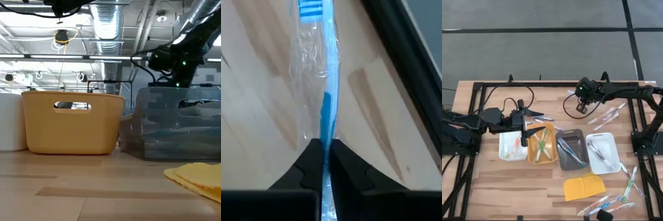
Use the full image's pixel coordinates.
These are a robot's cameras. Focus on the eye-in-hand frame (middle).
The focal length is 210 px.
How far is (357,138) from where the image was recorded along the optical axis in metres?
0.176

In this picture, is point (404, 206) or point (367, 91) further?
point (367, 91)

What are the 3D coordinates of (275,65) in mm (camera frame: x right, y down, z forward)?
(-43, -34, 154)

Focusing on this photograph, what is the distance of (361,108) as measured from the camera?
180mm

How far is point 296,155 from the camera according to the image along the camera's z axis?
6.12 inches

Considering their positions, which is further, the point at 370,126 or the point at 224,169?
the point at 370,126

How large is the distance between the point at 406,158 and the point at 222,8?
19.3 cm

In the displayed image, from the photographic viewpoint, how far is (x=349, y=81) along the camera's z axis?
0.177 m

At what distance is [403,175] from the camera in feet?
0.626

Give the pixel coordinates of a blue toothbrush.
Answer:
[330,93]

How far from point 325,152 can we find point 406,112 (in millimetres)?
129

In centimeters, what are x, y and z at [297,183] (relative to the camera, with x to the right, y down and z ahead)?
(-1.0, 2.2, 6.1)

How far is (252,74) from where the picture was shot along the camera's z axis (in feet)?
0.484

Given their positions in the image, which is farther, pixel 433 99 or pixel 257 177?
pixel 433 99

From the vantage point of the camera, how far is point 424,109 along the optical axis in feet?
0.644

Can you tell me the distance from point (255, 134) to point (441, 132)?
0.524 ft

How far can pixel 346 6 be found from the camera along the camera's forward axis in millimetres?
182

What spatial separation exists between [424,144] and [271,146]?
13.9 centimetres
